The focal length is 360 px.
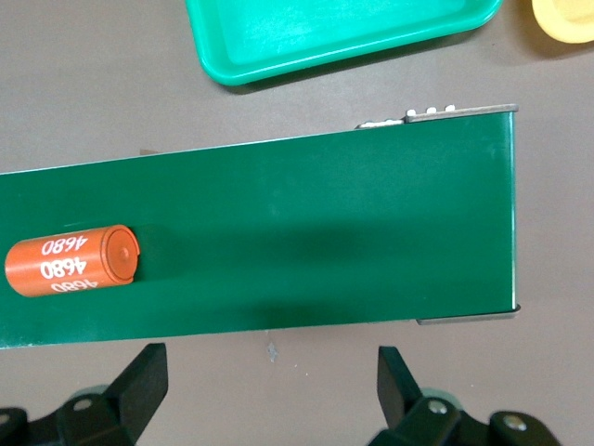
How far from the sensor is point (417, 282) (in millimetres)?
276

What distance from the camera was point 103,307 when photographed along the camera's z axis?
0.970 feet

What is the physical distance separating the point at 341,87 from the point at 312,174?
4.16 inches

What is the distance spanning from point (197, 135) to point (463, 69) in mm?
248

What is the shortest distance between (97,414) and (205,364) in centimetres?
29.8

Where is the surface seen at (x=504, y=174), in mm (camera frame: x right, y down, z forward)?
(150, -37, 261)

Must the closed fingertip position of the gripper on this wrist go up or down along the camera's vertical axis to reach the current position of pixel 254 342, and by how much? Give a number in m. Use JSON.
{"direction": "down", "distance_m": 0.062}

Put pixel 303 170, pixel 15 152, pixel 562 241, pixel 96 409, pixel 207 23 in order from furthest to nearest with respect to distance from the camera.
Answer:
pixel 15 152, pixel 562 241, pixel 207 23, pixel 303 170, pixel 96 409

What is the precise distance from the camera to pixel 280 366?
37.5 centimetres

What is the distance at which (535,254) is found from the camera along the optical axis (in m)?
0.335

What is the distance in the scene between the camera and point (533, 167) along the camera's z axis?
32.2cm

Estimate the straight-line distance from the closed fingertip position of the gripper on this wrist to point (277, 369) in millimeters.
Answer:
231

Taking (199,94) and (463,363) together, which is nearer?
(199,94)

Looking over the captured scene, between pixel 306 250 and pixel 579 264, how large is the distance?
0.264m

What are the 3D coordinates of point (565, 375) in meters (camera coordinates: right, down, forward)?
(0.264, 0.150, 0.353)

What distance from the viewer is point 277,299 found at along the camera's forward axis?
0.932 feet

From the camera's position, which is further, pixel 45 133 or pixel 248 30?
pixel 45 133

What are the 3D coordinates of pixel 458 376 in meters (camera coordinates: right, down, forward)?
(0.162, 0.154, 0.362)

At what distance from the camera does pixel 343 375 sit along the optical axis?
37.1cm

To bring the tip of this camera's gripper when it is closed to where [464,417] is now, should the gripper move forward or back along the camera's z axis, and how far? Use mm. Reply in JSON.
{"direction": "back", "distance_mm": 61}

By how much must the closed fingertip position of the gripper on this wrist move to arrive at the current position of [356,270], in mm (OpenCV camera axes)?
(55, -24, 113)

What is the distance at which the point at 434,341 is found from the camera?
0.357m

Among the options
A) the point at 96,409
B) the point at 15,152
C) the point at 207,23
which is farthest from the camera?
the point at 15,152

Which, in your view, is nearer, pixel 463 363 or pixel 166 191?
pixel 166 191

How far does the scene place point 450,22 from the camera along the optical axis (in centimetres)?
28.5

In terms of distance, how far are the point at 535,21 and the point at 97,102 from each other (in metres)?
0.398

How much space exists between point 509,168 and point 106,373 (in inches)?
17.28
